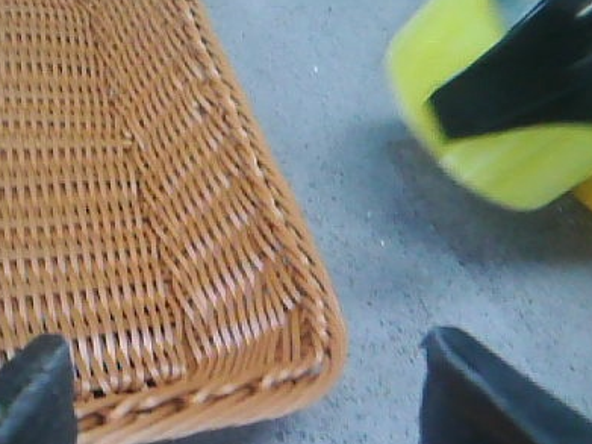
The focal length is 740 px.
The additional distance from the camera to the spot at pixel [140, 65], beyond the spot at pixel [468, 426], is 27.1 cm.
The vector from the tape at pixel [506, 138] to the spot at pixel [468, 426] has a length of 23.2 cm.
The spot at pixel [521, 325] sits 39.8 cm from the camera.
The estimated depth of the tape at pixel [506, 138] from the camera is 31.3 cm.
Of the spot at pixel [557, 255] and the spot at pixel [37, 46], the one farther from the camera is the spot at pixel [557, 255].
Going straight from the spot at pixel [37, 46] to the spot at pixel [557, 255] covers 31.5 cm.
